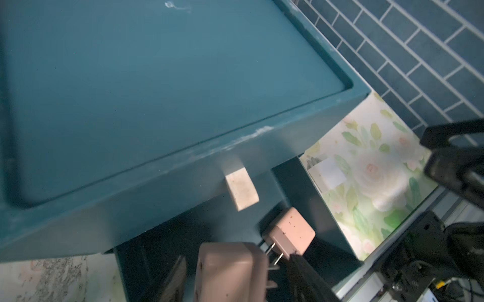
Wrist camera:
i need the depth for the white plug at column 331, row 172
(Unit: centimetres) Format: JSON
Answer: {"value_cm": 32.0}
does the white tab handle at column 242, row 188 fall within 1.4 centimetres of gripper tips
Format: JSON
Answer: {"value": false}
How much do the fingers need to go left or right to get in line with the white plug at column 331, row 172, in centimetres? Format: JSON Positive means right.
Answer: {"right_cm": 18.0}
